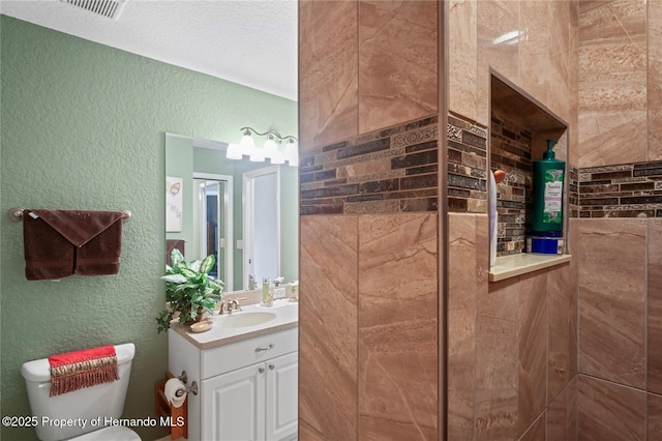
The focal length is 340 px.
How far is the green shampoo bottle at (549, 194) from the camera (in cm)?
118.9
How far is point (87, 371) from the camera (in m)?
1.679
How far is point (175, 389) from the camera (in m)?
1.781
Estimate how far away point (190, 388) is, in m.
1.784
